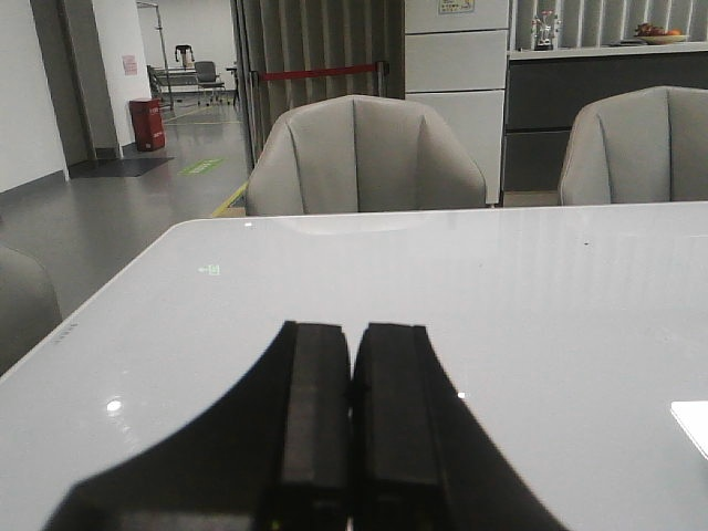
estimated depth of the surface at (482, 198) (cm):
107
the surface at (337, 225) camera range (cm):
85
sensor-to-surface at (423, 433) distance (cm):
8
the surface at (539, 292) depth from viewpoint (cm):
60
